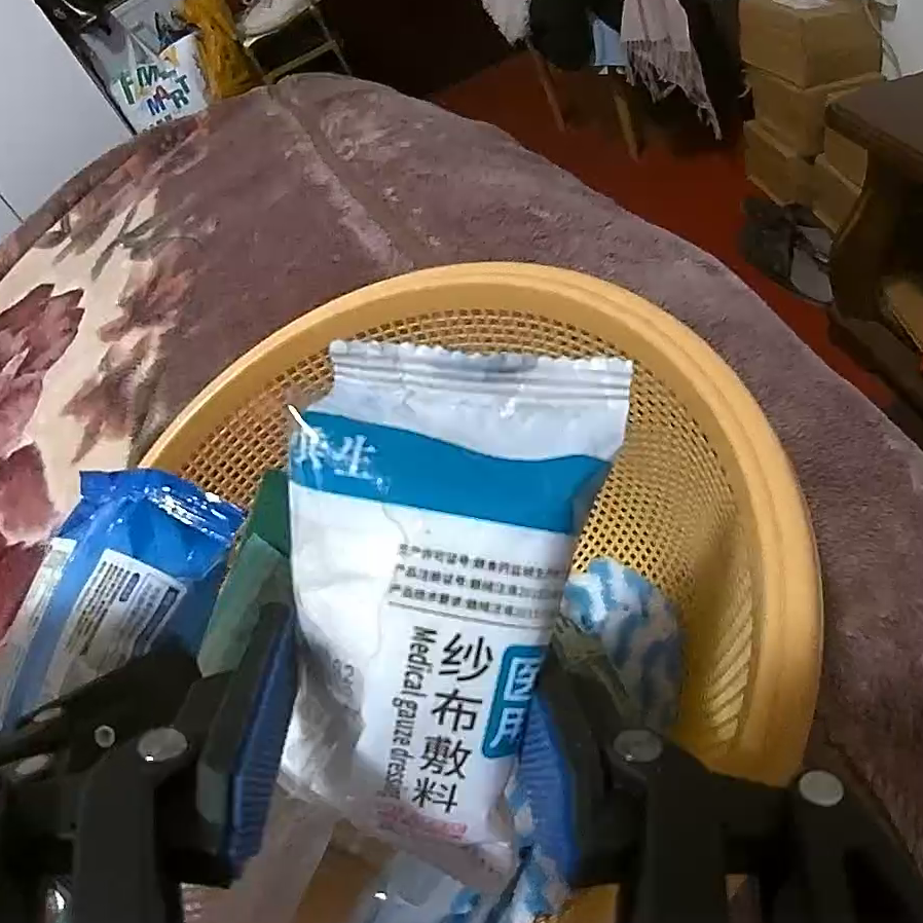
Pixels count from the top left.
If the photo were cut vertically halfway between the white packet at (x=448, y=476) and the blue wipes pack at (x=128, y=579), would the blue wipes pack be on the left or right piece? Answer: left
If someone behind the camera can't find the blue wipes pack, should I say check to the right or left of the white packet at (x=448, y=476)? Answer: left
Suppose the lens is sharp at the distance of the blue wipes pack. Is the white packet at (x=448, y=476) blurry from being behind the focus or in front of the focus? Answer: in front of the focus
If someone denied that the white packet at (x=448, y=476) is farther from the camera than the blue wipes pack, would they be wrong or right? Answer: right
